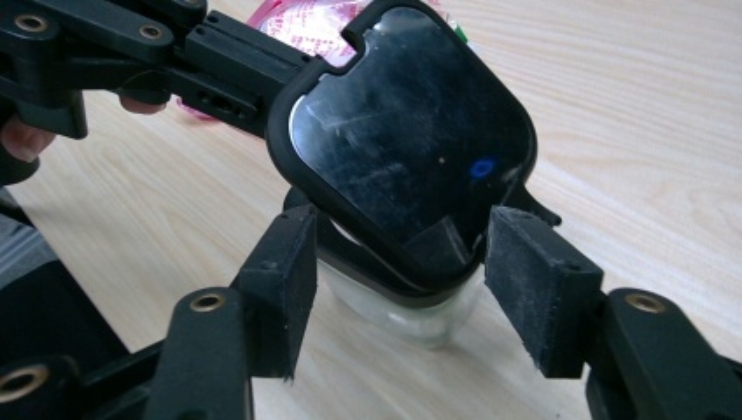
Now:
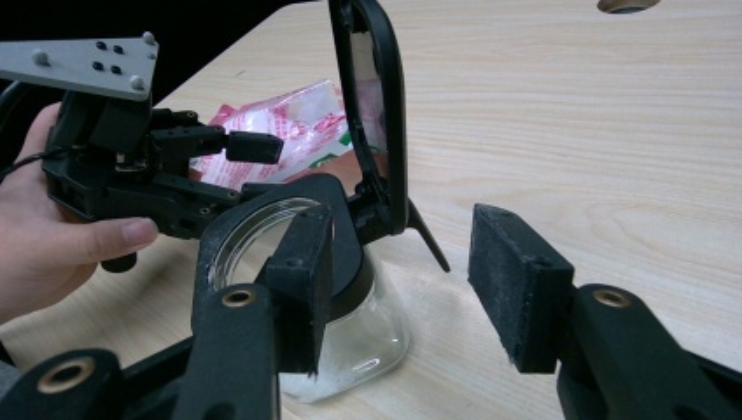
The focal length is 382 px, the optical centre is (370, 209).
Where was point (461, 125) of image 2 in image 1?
[556, 71]
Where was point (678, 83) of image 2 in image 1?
out of view
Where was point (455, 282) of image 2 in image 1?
hidden
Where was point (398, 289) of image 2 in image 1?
hidden
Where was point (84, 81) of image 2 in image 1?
out of view
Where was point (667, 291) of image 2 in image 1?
out of view
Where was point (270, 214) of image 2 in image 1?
hidden
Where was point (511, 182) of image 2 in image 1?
[609, 148]
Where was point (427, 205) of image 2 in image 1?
hidden
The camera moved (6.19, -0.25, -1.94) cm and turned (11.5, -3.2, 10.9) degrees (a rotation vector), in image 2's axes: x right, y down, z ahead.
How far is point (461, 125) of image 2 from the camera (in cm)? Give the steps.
In image 1: (556, 71)
Lens distortion: small
Corrected for the turn = (556, 71) rotated by (-11.5, 3.2, -10.9) degrees = (549, 117)
Shift in x = 549 - 461 = 88 px
Pixels from centre = 549 - 370 = 179 px
Depth = (focal length * move right - pixels from centre * move ahead) / shift = (382 * 6.19 - 179 * (-1.94)) / 88 = (2364.58 - (-347.26)) / 88 = 2711.84 / 88 = 30.8 cm
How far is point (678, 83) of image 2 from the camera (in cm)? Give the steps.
In image 1: out of view, so can't triangulate
Depth by eye ~ 26.1 cm
